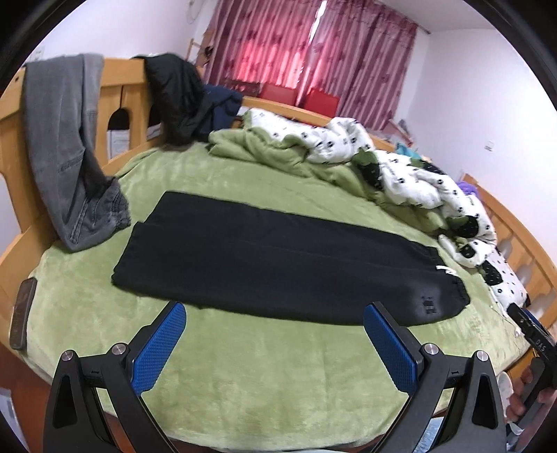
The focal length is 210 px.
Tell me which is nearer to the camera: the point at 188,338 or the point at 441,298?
the point at 188,338

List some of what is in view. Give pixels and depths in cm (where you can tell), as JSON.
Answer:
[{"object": "black jacket", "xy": [177, 94], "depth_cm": 59.4}, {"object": "green bed cover", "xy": [265, 379], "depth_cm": 24.6}, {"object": "phone", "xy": [23, 316]}]

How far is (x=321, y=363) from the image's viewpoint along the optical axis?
0.928 feet

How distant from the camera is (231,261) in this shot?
37.1 cm

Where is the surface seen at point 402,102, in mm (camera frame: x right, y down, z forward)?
(1583, -1729, 1868)

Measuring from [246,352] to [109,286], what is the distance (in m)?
0.25

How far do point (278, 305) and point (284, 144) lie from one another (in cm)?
67.9

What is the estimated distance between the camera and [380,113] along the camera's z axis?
2003 millimetres

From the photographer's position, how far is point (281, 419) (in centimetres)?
20.6

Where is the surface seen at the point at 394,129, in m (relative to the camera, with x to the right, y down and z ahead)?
(1.330, -1.257, 1.872)

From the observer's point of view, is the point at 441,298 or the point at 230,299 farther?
the point at 441,298

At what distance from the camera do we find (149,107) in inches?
22.84

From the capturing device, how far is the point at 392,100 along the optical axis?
1.87 m

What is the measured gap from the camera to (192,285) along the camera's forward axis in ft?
1.04

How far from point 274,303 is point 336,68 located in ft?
8.16

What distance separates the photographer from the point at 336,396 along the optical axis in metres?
0.24

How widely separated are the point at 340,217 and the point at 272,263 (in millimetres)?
370

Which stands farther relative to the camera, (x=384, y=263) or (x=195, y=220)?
(x=384, y=263)
